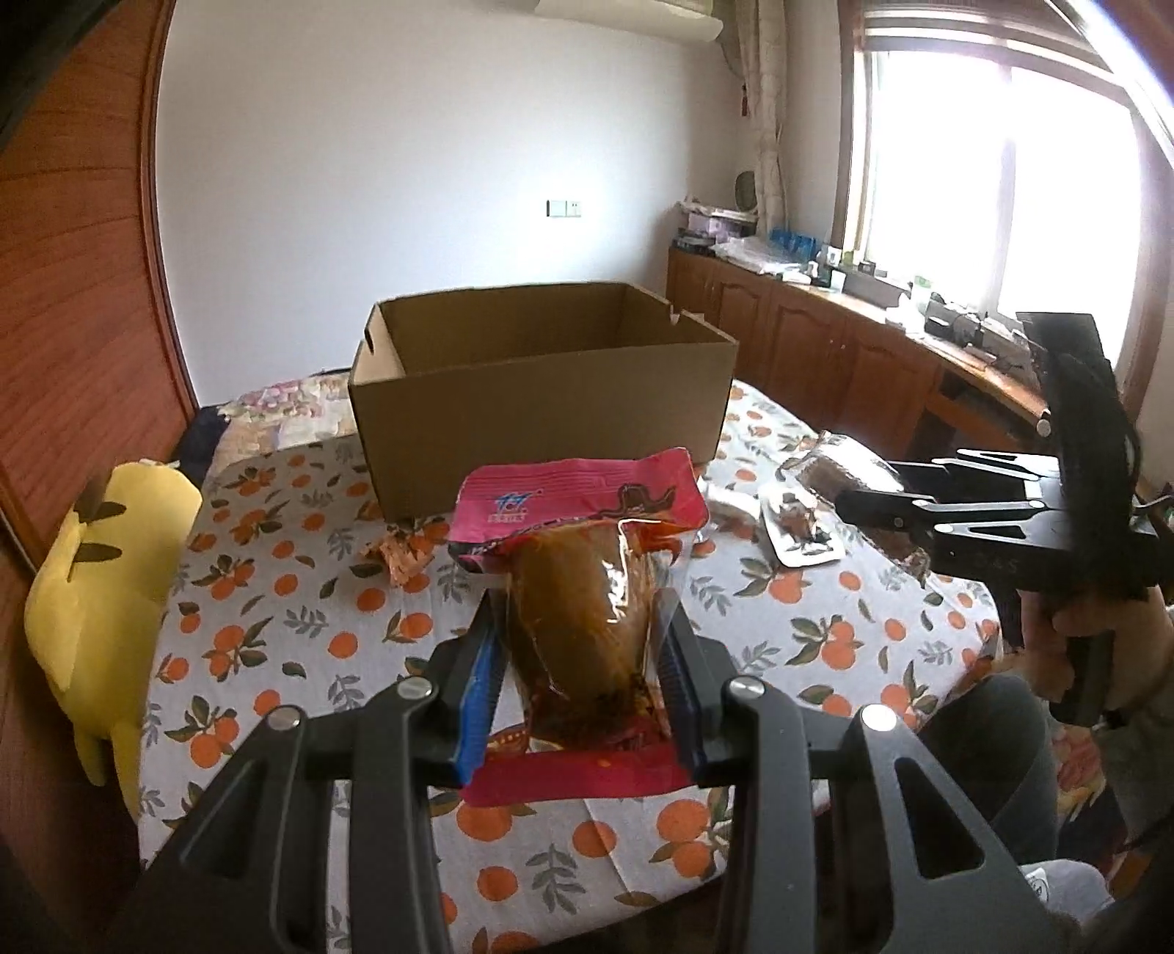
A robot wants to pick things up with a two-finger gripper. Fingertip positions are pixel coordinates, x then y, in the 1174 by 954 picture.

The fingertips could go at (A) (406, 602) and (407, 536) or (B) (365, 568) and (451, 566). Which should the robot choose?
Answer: B

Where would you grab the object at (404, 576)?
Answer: [[360, 558], [456, 575]]

